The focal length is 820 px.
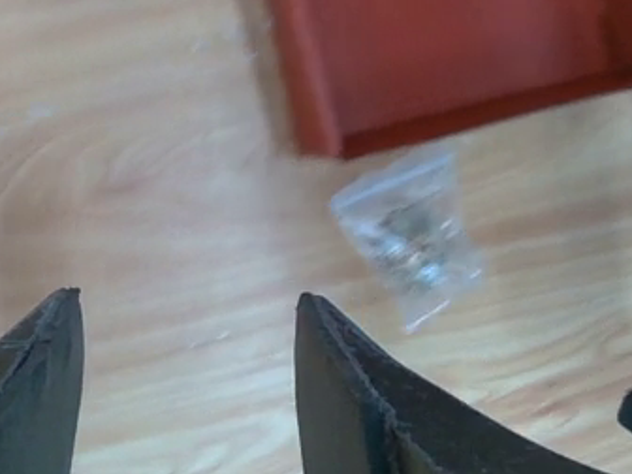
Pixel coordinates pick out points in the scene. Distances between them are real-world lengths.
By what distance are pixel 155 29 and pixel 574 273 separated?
0.173 meters

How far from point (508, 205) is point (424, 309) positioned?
0.156 ft

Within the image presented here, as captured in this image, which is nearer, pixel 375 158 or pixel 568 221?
pixel 375 158

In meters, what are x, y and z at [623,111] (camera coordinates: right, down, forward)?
(0.110, -0.046, 0.311)

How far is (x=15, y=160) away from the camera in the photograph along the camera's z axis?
0.230 metres

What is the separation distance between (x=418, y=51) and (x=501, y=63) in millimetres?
32

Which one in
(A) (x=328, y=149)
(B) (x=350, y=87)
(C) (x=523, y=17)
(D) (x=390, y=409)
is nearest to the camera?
(D) (x=390, y=409)

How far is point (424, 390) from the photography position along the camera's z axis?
4.06 inches

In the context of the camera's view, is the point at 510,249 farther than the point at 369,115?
Yes

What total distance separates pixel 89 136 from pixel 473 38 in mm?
134

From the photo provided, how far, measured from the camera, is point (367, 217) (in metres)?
0.275

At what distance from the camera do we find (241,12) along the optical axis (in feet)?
0.829

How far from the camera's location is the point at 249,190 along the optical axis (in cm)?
25.9

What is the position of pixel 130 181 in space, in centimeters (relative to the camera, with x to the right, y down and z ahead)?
(-5.7, -1.7, 24.4)

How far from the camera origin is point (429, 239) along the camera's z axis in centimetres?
28.5

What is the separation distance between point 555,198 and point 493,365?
0.208 ft

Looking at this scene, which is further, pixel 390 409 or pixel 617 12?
pixel 617 12

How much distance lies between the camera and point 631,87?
0.283 meters

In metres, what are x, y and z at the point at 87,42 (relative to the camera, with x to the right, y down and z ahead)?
(-0.068, -0.058, 0.235)

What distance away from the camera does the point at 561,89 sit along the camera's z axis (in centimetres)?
28.8

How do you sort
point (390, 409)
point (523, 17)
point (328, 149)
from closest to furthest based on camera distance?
point (390, 409), point (328, 149), point (523, 17)

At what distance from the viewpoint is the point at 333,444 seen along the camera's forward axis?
0.110m

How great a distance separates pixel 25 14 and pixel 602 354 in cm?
23.5
